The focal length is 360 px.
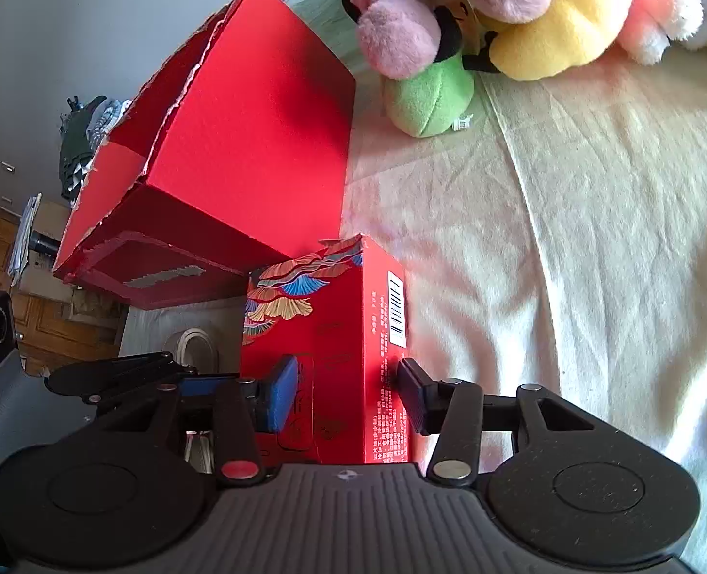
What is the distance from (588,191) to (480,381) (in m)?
0.105

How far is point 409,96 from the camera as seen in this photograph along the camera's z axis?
0.586 feet

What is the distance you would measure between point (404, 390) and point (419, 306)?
0.063 metres

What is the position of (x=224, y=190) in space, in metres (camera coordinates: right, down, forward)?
(-0.062, -0.046, 0.161)

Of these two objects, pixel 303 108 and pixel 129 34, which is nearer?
pixel 303 108

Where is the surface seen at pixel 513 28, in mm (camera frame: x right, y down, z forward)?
(80, -128, 132)

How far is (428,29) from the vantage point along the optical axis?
127mm

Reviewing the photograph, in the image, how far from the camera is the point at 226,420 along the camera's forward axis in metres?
0.072

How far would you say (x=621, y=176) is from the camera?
134 mm

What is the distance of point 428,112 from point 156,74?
10.40 inches

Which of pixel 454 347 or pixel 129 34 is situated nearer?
pixel 454 347

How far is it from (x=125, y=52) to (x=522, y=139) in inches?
36.82

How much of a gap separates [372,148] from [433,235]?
91 millimetres

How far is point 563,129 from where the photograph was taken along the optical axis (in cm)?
15.9

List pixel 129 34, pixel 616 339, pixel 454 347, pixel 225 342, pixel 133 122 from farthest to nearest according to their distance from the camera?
pixel 129 34 → pixel 133 122 → pixel 225 342 → pixel 454 347 → pixel 616 339

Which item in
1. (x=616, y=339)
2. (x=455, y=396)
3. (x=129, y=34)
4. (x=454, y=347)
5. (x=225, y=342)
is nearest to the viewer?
(x=455, y=396)

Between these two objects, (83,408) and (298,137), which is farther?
(298,137)

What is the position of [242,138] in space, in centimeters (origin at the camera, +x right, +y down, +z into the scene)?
(-5.8, -7.7, 17.2)

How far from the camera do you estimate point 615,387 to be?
0.115 meters

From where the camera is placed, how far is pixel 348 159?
0.828 feet

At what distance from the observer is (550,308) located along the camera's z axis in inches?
5.59

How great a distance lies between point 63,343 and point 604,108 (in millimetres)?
2790

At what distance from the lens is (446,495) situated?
0.166ft
